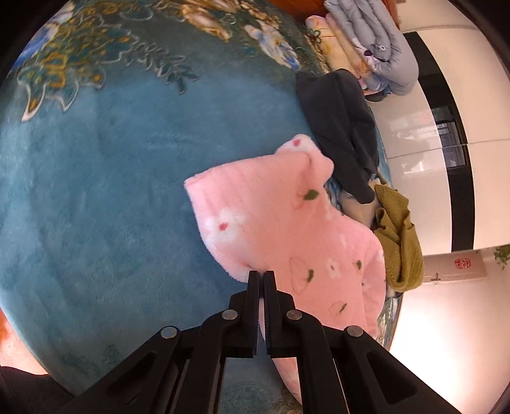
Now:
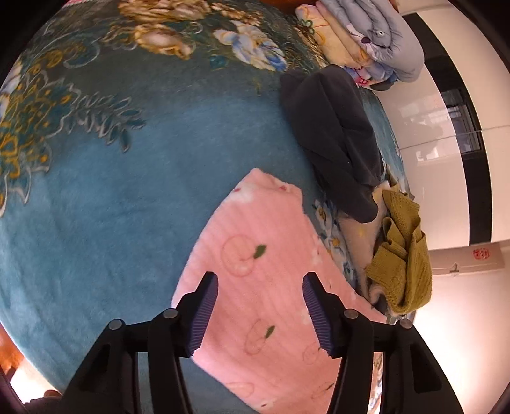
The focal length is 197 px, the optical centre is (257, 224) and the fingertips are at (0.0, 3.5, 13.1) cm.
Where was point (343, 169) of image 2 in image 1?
[348, 153]
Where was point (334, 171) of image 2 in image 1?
[341, 154]
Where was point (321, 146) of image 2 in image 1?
[331, 132]
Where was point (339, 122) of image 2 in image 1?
[347, 115]
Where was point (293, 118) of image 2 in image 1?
[307, 108]
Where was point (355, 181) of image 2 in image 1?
[358, 164]
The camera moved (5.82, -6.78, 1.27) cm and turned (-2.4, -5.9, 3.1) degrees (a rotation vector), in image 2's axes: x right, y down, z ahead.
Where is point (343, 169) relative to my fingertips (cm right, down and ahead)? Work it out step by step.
Same point in image 1: (348, 153)
Lens distortion: too large to triangulate
Depth ≈ 29.1 cm
Right of the camera ≈ 14.0 cm
Down from the camera ≈ -8.8 cm
From the fingertips = (right, down, depth) - fingertips = (14.0, -8.8, 29.1) - (0.0, 3.5, 13.1) = (14.0, -12.3, 16.0) cm
Between the fingers? no
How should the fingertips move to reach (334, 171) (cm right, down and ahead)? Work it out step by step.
Same point in image 1: (341, 154)
Lens distortion: too large to triangulate
Depth ≈ 29.5 cm
Right of the camera ≈ 12.5 cm
Down from the camera ≈ -8.6 cm
From the fingertips = (right, down, depth) - fingertips = (12.5, -8.6, 29.5) - (0.0, 3.5, 13.1) = (12.5, -12.1, 16.4) cm
Between the fingers? no
